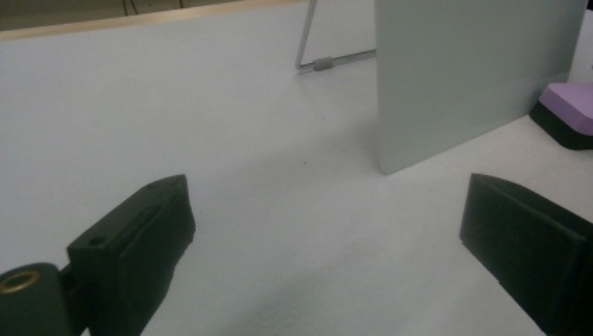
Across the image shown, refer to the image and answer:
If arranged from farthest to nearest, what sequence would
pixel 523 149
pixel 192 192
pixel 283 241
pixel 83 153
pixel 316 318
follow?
1. pixel 523 149
2. pixel 83 153
3. pixel 192 192
4. pixel 283 241
5. pixel 316 318

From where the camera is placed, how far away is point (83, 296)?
0.059 meters

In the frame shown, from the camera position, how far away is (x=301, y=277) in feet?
0.480

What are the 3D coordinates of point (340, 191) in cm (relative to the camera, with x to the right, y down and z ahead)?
(2.7, 1.4, 18.7)

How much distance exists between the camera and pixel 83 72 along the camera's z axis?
28.1cm

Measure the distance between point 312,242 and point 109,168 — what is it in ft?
0.450

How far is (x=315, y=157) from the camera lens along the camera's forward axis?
20.9cm

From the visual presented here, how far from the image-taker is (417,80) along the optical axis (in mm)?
183

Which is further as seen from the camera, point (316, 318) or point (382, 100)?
point (382, 100)

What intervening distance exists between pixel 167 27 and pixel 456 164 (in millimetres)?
348

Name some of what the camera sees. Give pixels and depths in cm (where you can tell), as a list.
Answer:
- eraser [569, 105]: 21.8 cm
- wire stand [315, 58]
- board [463, 72]: 20.0 cm

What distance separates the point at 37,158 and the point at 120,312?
191mm

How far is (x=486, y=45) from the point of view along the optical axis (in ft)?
0.663

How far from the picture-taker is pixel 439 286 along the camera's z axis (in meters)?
0.146

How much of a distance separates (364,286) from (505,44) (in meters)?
0.196

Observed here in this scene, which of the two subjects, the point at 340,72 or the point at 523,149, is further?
the point at 340,72

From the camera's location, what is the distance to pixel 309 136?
225mm

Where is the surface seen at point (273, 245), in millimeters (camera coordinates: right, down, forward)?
(-12, 40, 159)
